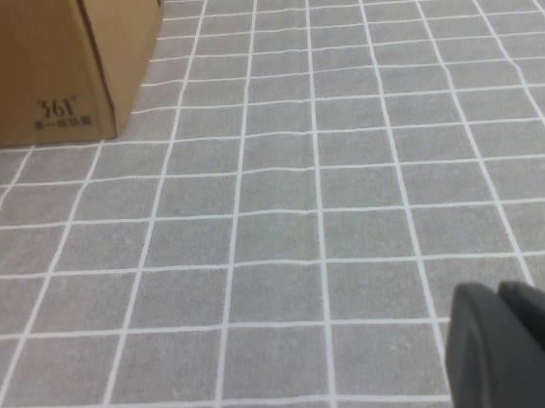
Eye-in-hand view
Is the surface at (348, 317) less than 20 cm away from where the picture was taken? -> No.
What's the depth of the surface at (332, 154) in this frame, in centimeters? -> About 37 cm.
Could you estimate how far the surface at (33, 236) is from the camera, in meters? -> About 0.33 m.
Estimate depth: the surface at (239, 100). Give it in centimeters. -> About 43 cm.
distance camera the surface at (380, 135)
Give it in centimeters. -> About 38 cm.
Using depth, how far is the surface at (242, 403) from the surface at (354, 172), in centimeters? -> About 17 cm.
